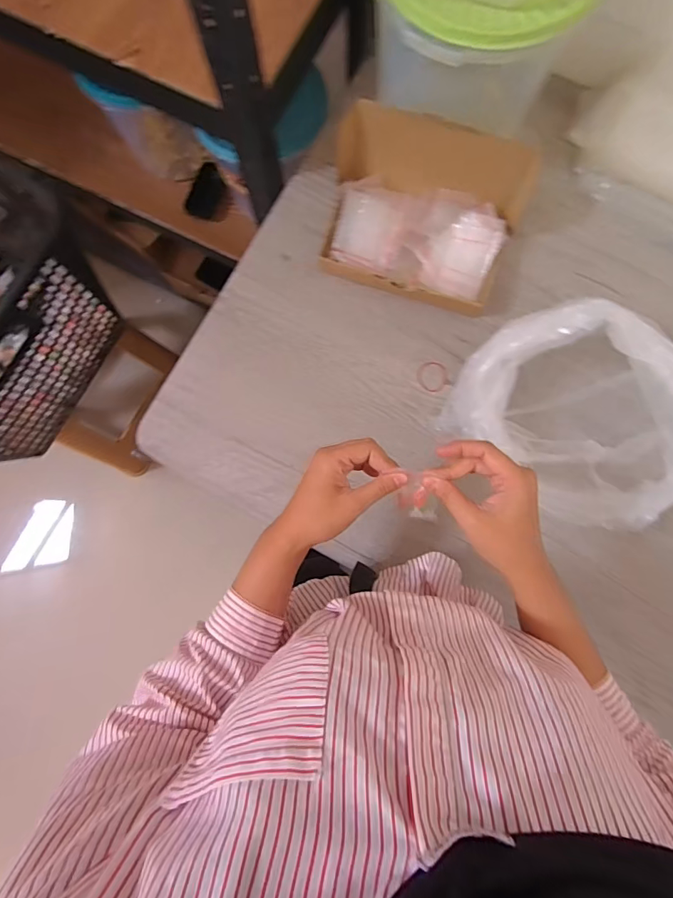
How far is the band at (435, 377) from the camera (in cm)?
53.0
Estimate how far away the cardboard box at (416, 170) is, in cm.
51.5
